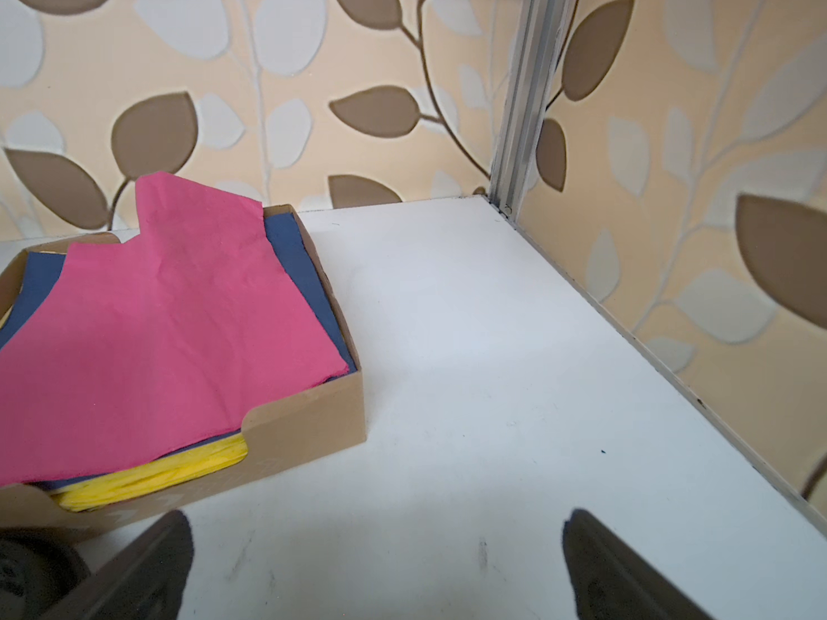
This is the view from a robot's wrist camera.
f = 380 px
Q: lateral offset of the pink sheet seen at <175, 332> from the end effector's fingertips. Give it in cm. 10.9 cm left
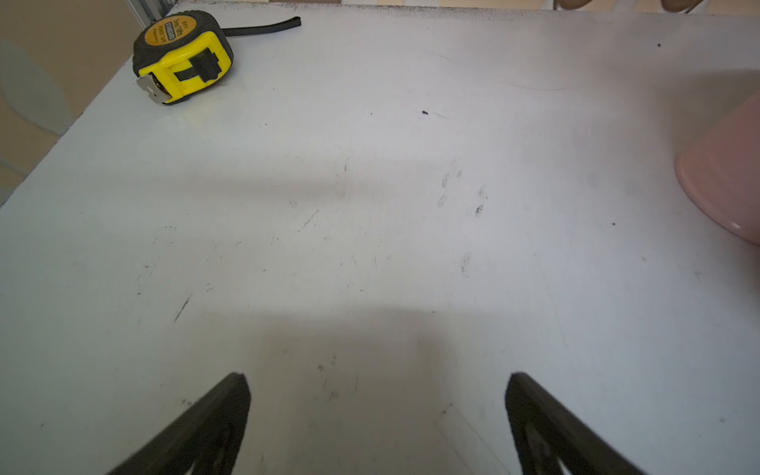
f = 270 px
Q: lateral offset of the tape measure seen at <183, 56> from the end effector's fingertips. Give it in cm. 14.9 cm left
